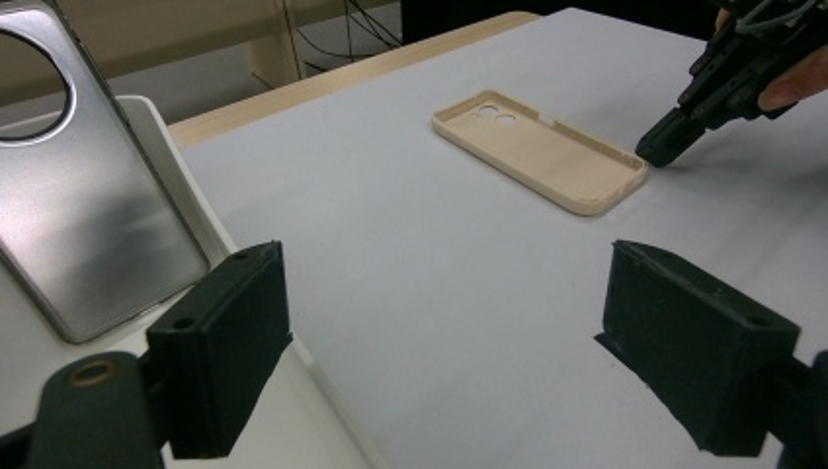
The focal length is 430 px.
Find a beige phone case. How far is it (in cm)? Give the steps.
Location: (541, 151)
Edge pixels: (442, 110), (627, 195)
Apparent size = √((627 − 442)² + (195 − 110)²) = 204 px
Physical size ≈ 17.3 cm
Depth = focal length × physical size / apparent size = 430 × 17.3 / 204 = 36.5 cm
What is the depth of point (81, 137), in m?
0.22
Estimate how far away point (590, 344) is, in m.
0.22
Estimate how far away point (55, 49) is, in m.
0.21
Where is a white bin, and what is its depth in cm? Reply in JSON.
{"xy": [165, 137], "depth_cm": 19.8}
